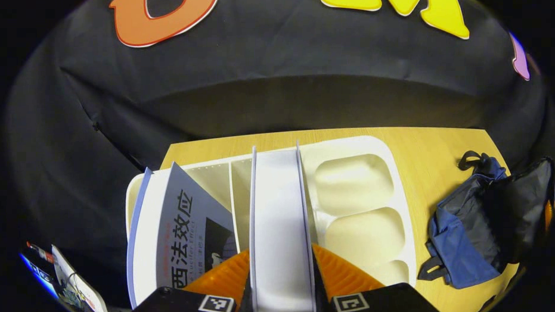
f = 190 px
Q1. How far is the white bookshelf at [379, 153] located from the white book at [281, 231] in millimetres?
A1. approximately 150 mm

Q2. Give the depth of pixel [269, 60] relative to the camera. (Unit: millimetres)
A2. approximately 327 mm

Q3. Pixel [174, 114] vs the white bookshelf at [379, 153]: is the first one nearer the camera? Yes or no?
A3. no

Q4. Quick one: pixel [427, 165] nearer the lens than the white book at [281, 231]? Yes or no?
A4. no

